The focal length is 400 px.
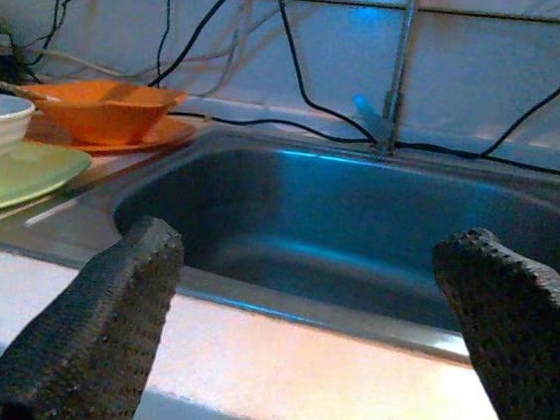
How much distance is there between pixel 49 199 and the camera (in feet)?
1.069

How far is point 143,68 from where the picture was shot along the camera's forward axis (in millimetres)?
658

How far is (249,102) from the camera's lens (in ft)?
2.104

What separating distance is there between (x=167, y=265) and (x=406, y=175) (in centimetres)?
47.5

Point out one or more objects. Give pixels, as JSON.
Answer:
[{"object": "steel sink", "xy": [365, 236]}]

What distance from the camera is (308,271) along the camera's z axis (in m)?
0.559

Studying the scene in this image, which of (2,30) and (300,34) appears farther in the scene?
(2,30)

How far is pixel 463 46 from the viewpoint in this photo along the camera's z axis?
0.524 metres

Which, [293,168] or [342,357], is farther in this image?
[293,168]

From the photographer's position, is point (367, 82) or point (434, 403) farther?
point (367, 82)

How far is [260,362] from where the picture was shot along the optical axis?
18.6cm

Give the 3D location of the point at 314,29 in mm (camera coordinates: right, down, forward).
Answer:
(48, -255, 563)

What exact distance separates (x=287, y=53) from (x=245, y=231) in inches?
10.61

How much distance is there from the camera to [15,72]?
0.698 meters

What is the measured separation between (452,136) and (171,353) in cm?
52.1

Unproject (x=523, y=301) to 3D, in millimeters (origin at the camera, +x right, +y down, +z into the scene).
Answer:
(44, 16, 71)

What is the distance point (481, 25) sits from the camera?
0.508 meters

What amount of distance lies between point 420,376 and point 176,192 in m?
0.336
